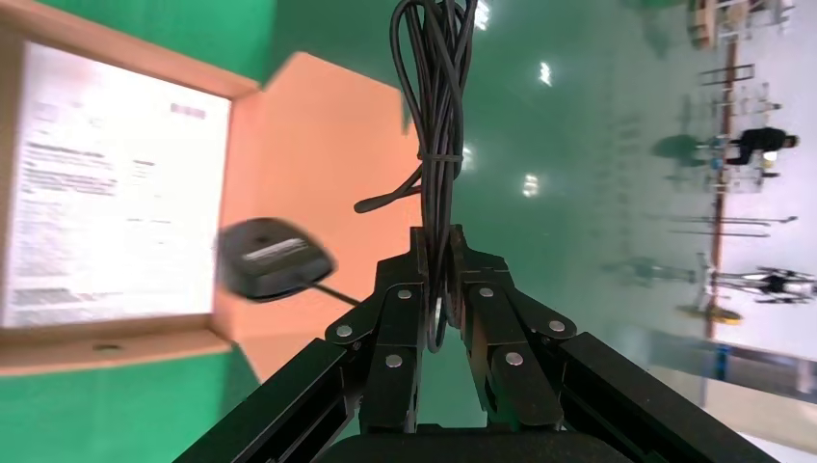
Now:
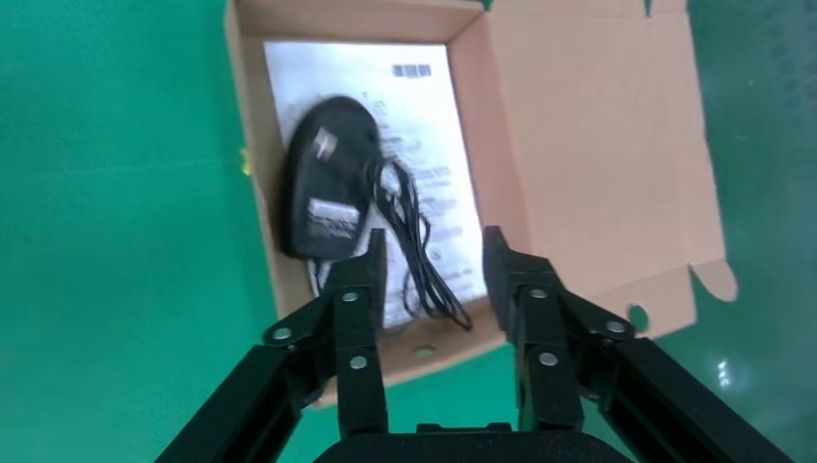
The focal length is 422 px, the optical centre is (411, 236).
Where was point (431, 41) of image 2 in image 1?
[216, 94]
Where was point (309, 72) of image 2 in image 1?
[75, 83]
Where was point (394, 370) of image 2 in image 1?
[64, 362]
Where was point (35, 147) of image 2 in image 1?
out of view
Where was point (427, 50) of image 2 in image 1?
[211, 99]
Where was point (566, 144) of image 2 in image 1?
[302, 212]
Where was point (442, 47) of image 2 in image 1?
[227, 101]
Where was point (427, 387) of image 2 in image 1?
[111, 383]
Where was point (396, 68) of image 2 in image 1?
[173, 105]
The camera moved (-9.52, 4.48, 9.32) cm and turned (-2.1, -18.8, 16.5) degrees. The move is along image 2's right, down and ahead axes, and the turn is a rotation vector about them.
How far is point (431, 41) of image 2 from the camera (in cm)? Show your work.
Same point in image 1: (216, 94)
Lens distortion: small
Corrected for the turn = (216, 94) rotated by (2.1, 18.8, -16.5) degrees = (333, 129)
Disparity in x = 333 - 431 = -98 px
Pixels from centre = 333 - 411 = -78 px
Depth = (focal length * move right - pixels from centre * move ahead) / disparity = (422 * (-9.52) - (-78) * 9.32) / (-98) = (-4017.44 - (-726.96)) / (-98) = -3290.48 / (-98) = 33.6 cm
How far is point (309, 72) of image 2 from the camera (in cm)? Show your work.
Same point in image 1: (75, 83)
Lens distortion: small
Corrected for the turn = (75, 83) rotated by (2.1, 18.8, -16.5) degrees = (232, 162)
Disparity in y = 162 - 72 = 90 px
Pixels from centre = 162 - 236 = -74 px
Depth = (focal length * move down - pixels from centre * move ahead) / disparity = (422 * 4.48 - (-74) * 9.32) / 90 = (1890.56 - (-689.68)) / 90 = 2580.24 / 90 = 28.7 cm
